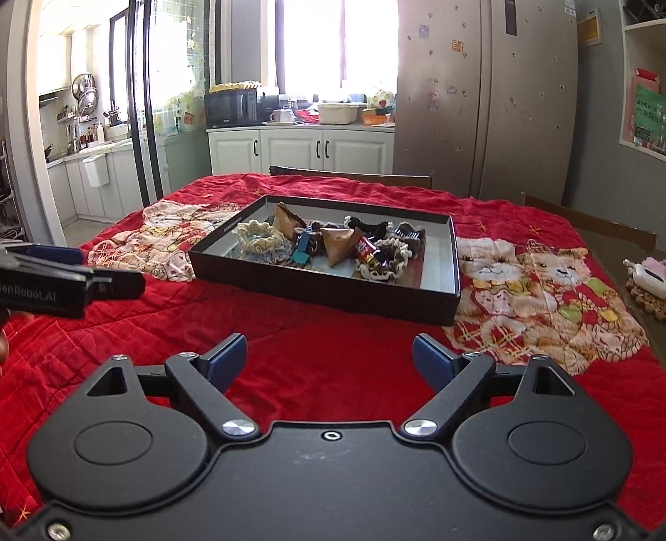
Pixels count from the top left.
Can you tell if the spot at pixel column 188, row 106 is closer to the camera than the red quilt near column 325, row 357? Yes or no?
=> No
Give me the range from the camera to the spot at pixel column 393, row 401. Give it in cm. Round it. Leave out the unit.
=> 22
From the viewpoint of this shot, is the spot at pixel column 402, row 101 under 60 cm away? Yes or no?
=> No
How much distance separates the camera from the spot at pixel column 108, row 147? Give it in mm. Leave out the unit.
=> 2139
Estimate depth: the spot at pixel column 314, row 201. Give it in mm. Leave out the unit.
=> 515
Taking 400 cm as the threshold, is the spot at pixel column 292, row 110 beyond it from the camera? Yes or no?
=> No
